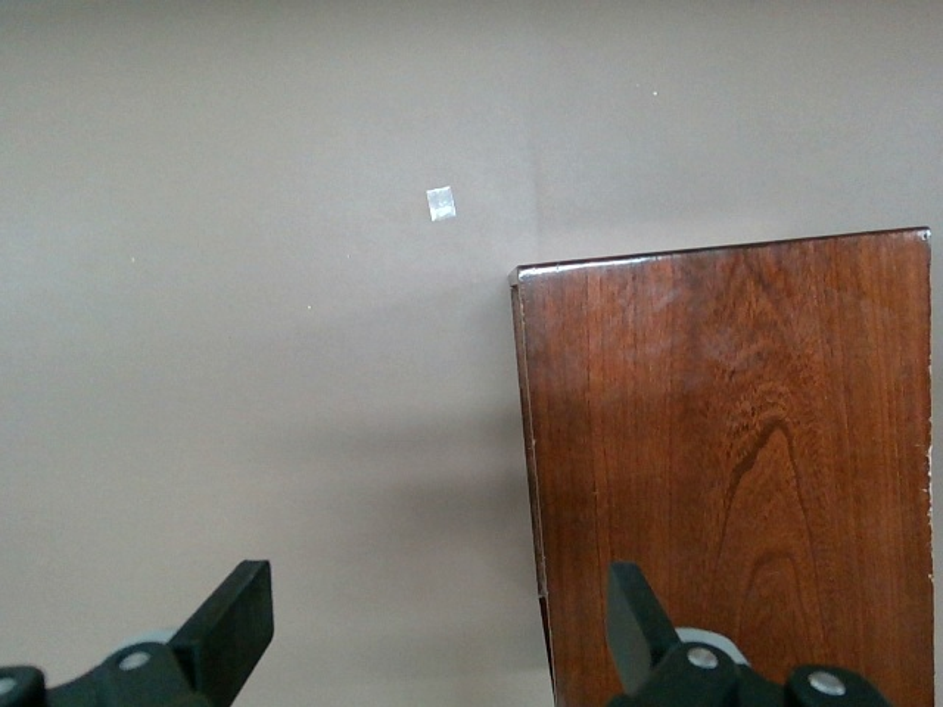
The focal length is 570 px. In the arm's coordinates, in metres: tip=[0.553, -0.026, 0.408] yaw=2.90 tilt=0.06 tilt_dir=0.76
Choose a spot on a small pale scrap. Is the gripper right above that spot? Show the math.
Small pale scrap: pixel (441, 205)
Going straight down, the gripper lands at: (479, 364)
Offset right in the picture ~ -0.034 m
Offset up in the picture ~ 0.156 m
Picture right, in the arm's axes = (cos(yaw), sin(yaw)) = (cos(2.90), sin(2.90)) = (-0.971, 0.239)
Picture up, in the arm's axes = (-sin(yaw), cos(yaw)) = (-0.239, -0.971)
Move = offset right * picture right + offset up * picture up = -0.034 * (-0.971, 0.239) + 0.156 * (-0.239, -0.971) = (-0.004, -0.160) m
New position = tip + move = (0.553, -0.026) + (-0.004, -0.160) = (0.549, -0.186) m
Length of the move = sqrt((-0.004)**2 + (-0.160)**2) = 0.160 m
Lined up (within 0.02 m)? 0.160 >= 0.02, so no
